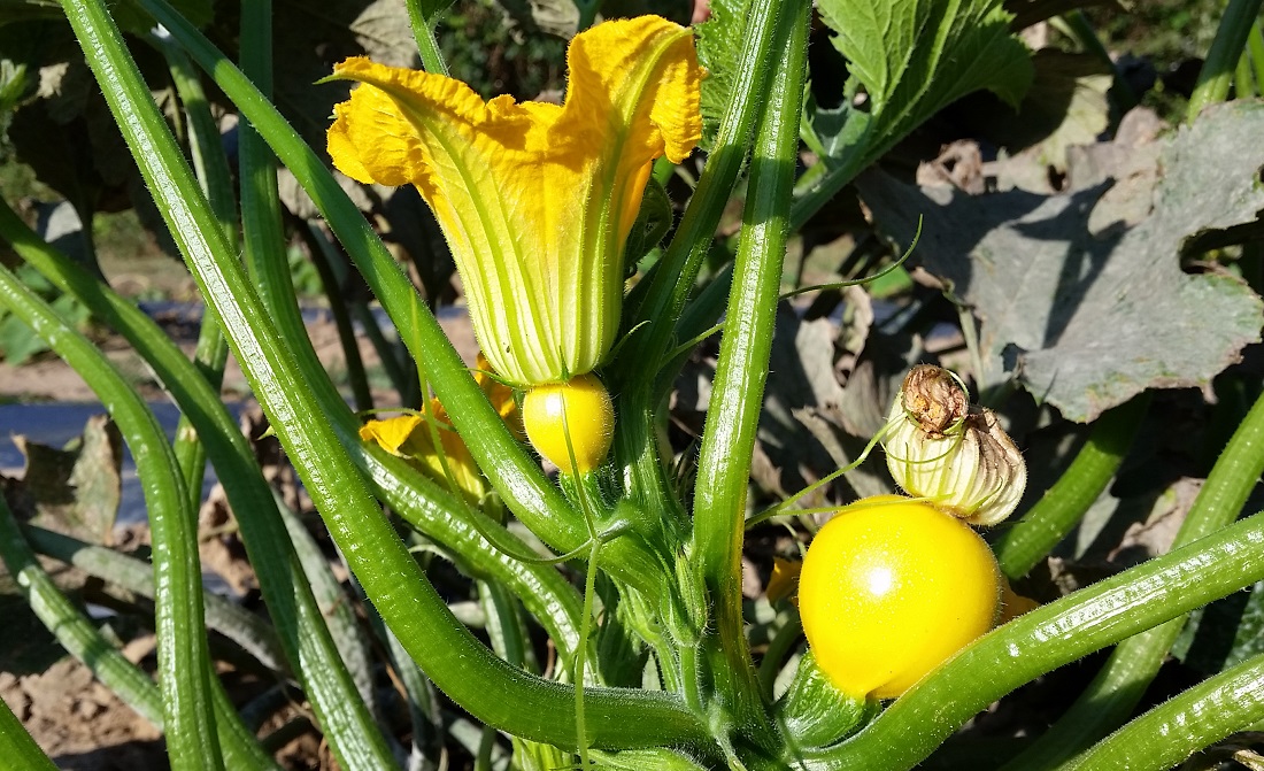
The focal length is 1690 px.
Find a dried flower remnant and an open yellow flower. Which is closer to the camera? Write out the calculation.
Dried flower remnant: at (952, 450), depth ≈ 62.1 cm
Open yellow flower: at (533, 180), depth ≈ 55.7 cm
Comparison: 55.7 < 62.1
Closer: open yellow flower
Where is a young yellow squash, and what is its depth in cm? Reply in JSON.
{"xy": [895, 594], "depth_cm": 59.0}
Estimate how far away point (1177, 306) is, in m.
0.784
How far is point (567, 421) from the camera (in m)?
0.580
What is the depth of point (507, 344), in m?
0.578
